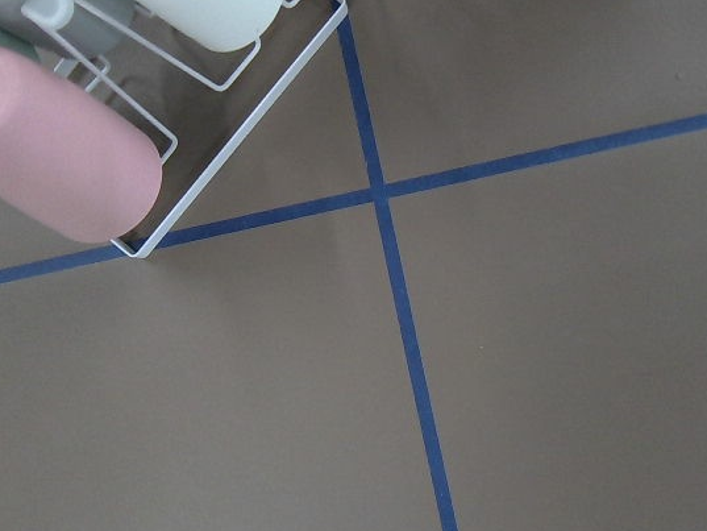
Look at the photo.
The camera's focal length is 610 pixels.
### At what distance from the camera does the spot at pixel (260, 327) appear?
0.421 meters

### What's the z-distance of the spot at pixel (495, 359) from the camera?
0.400 meters

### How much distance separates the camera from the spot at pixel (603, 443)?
0.388 meters

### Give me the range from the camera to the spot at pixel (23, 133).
0.284 meters

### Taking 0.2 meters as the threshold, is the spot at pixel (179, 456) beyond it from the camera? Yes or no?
yes

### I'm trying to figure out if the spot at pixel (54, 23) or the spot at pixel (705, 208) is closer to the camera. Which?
the spot at pixel (54, 23)

